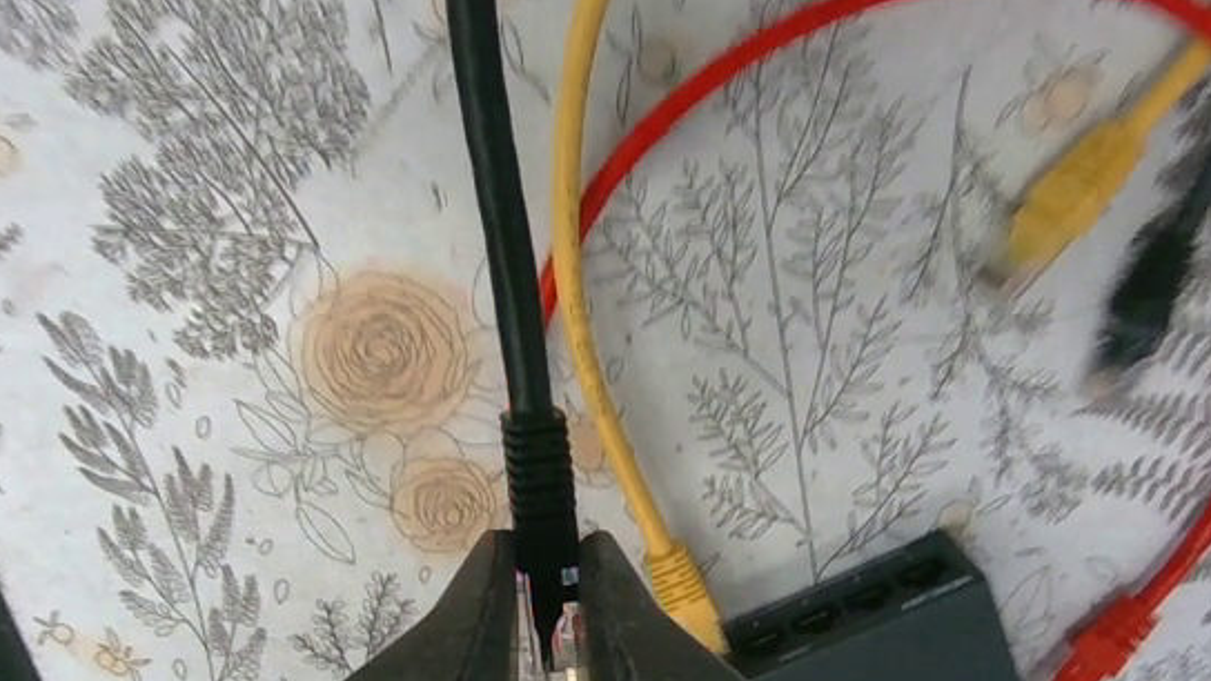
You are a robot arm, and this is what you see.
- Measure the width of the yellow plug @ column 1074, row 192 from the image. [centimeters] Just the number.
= 1.6
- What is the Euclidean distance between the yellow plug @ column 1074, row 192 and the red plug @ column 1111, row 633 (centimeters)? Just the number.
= 12.4
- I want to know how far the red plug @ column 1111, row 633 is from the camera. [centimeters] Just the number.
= 26.0
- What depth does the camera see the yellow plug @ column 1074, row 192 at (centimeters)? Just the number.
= 21.2
